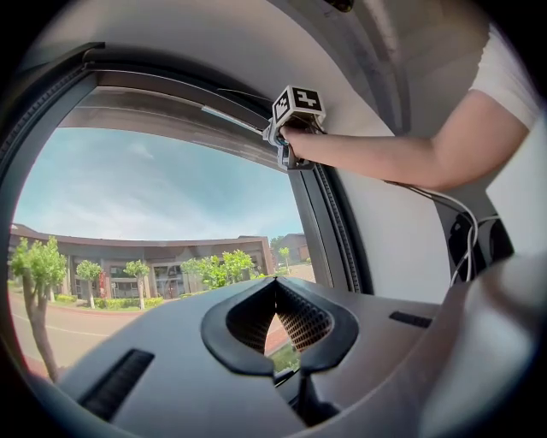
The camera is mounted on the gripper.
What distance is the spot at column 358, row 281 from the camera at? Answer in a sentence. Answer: The distance from the camera to the spot at column 358, row 281 is 13.2 inches.
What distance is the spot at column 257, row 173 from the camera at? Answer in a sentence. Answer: The distance from the camera to the spot at column 257, row 173 is 18.6 inches.
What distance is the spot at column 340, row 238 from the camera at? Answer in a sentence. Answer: The distance from the camera to the spot at column 340, row 238 is 15.2 inches.
